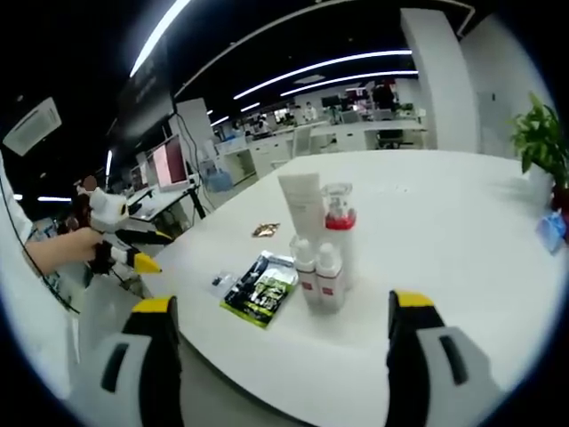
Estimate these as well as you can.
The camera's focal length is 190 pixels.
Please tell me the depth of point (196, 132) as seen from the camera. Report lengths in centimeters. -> 397.0 centimeters.
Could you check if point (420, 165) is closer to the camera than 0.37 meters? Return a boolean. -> False
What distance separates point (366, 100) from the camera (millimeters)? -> 3616 millimeters.
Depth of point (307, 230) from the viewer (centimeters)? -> 26.3 centimeters.
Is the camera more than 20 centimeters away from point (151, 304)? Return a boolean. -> False
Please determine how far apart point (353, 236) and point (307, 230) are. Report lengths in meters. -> 0.067 meters.
